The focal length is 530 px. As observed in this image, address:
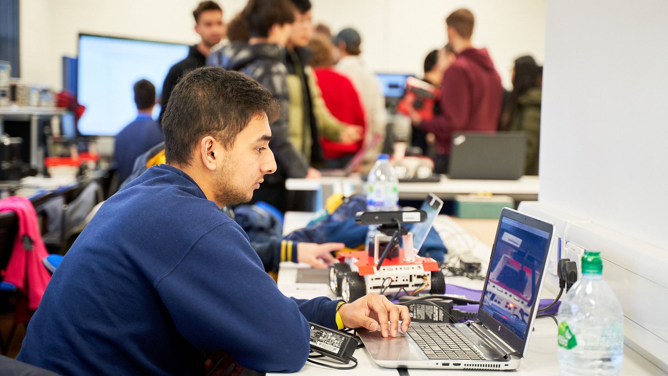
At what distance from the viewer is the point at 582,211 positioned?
1488mm

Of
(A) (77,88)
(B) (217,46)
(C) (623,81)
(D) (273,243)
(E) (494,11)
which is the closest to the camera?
(C) (623,81)

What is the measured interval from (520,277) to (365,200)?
3.93ft

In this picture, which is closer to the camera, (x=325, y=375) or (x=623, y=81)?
(x=325, y=375)

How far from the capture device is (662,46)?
1110 millimetres

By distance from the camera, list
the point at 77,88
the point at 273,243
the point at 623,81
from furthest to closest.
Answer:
the point at 77,88
the point at 273,243
the point at 623,81

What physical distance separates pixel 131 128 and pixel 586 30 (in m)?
3.14

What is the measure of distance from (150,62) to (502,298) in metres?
4.91

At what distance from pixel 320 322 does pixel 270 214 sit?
113 centimetres

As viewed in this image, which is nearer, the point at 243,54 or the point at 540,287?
the point at 540,287

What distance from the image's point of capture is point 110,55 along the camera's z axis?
198 inches

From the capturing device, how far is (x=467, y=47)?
3727 millimetres

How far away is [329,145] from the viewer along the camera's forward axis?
3.94 m

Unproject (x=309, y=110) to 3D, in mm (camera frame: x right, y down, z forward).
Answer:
(-166, -523, 3605)

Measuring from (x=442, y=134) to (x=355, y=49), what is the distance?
101cm

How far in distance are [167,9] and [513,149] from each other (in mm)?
4585

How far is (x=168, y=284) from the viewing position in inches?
36.9

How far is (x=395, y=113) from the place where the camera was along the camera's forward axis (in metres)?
5.91

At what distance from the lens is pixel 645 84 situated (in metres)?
1.17

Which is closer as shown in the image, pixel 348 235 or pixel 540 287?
pixel 540 287

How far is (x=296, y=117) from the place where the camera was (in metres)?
3.32

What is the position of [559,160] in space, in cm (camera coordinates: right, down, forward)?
(69, -8, 162)

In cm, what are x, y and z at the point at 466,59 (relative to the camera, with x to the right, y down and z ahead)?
(91, -88, 367)
